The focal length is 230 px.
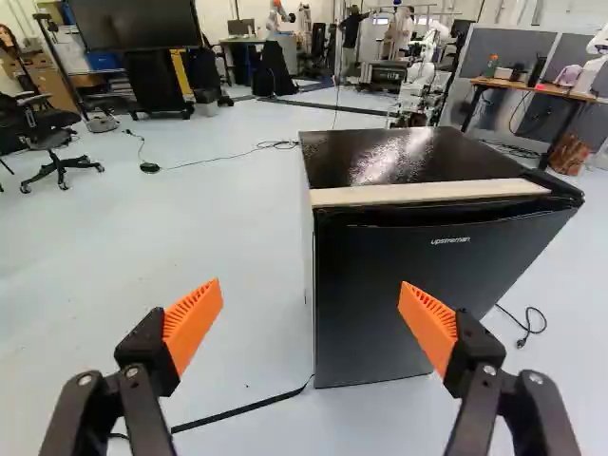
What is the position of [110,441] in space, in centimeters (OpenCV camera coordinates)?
(-67.3, 66.7, 70.8)

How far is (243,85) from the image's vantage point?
5.83 meters

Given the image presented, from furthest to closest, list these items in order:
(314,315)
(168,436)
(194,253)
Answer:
1. (194,253)
2. (314,315)
3. (168,436)

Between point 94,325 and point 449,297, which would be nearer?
point 449,297

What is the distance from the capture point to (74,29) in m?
2.88

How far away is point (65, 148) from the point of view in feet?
9.04

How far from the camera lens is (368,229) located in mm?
361

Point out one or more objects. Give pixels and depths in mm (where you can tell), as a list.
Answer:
- fridge (419,283)
- pale strip (427,193): 386 mm
- floor (228,247): 1419 mm

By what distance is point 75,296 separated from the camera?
44.43 inches

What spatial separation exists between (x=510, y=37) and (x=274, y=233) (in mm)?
3079

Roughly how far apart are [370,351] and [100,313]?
1258mm

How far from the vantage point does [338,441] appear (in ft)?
2.41

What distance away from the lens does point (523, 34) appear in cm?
210.3

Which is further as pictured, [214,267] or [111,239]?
[111,239]

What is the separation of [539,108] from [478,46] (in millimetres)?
950

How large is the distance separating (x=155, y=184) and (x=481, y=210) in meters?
2.43

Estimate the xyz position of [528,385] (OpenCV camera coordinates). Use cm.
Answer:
(9.5, 6.4, 9.6)

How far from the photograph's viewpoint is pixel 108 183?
6.731 ft
